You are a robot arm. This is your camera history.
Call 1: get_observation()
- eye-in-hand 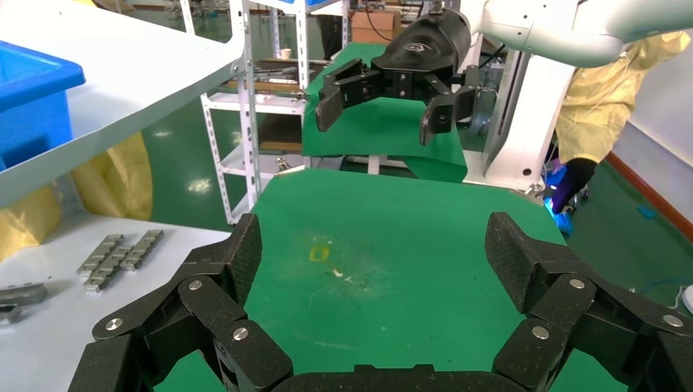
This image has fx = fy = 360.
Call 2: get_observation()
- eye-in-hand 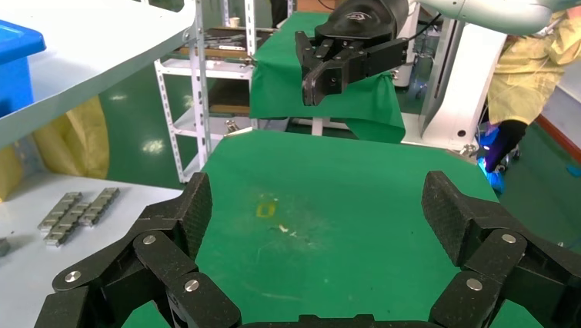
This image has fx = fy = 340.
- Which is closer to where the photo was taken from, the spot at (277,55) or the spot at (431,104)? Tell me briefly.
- Closer: the spot at (277,55)
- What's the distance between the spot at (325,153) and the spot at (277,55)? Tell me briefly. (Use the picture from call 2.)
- 79.7 cm or so.
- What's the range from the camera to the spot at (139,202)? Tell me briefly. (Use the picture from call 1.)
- Looks like 86.3 cm.
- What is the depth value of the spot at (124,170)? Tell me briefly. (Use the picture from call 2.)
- Roughly 207.5 cm.
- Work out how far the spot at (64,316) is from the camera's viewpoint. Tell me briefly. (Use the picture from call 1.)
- Somewhere near 60.4 cm.
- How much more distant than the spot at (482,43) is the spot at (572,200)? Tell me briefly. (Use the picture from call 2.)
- Close to 38.9 cm.
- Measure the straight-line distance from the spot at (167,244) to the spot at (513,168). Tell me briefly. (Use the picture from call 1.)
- Approximately 184.5 cm.
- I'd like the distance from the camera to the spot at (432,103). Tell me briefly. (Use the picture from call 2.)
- Somewhere near 208.0 cm.
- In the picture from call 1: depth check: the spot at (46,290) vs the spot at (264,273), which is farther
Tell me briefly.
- The spot at (46,290) is deeper.
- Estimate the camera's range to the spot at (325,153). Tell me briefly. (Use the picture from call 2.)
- Somewhere near 76.0 cm.
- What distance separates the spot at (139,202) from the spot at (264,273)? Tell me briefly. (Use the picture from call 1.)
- They're about 50.3 cm apart.
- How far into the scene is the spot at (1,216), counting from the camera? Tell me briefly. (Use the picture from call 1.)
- Around 70.6 cm.
